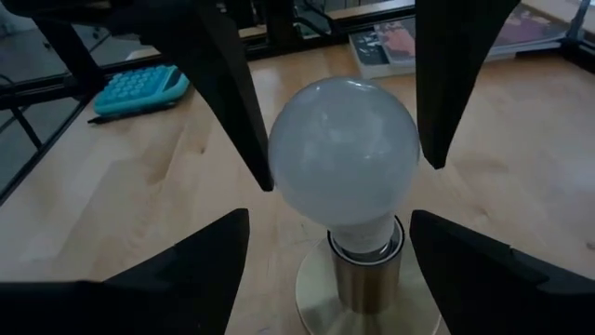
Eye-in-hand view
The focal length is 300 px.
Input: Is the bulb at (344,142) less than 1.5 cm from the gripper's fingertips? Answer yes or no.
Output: No
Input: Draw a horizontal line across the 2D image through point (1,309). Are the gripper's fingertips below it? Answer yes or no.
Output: No
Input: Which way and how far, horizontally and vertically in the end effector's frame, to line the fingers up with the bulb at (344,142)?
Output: Right by 0.6 cm, up by 2.7 cm
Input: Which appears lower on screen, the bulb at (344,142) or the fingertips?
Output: The fingertips
